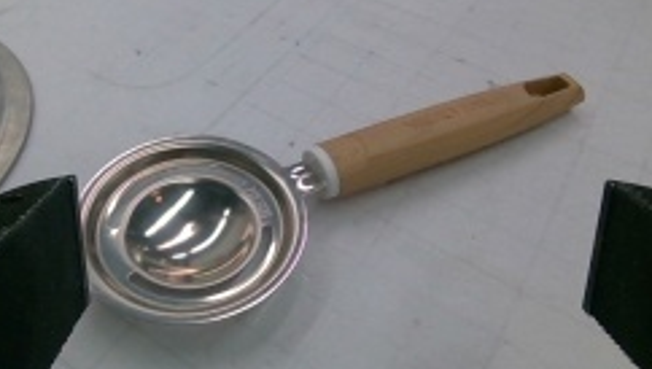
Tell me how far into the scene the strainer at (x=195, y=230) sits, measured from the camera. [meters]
roughly 0.184 meters
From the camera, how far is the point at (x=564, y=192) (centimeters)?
roughly 22.4 centimeters
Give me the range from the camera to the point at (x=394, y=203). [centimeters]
roughly 21.2 centimeters
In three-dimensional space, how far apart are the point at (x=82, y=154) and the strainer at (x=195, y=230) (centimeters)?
roughly 6.2 centimeters
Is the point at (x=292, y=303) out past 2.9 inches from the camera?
yes
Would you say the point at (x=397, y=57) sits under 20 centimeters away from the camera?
no
